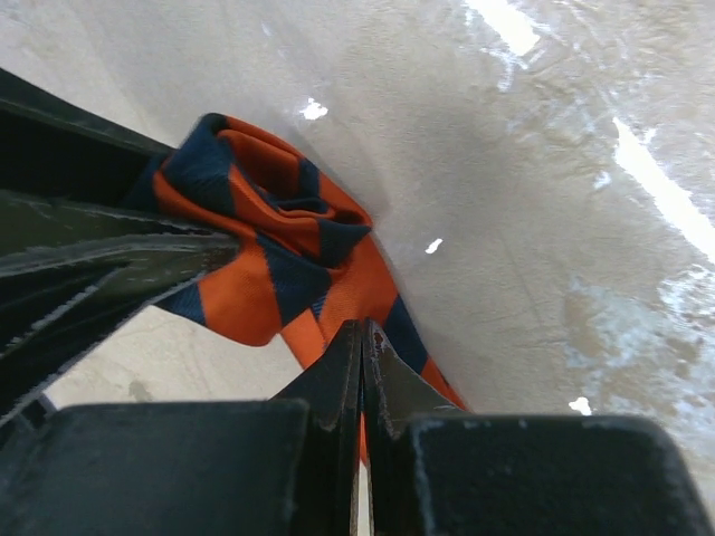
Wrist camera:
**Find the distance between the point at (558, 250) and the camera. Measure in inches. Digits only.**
5.3

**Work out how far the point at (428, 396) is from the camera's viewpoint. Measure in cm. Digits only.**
8.4

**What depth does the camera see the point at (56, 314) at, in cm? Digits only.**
9.0

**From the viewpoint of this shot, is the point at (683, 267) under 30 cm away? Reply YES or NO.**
YES

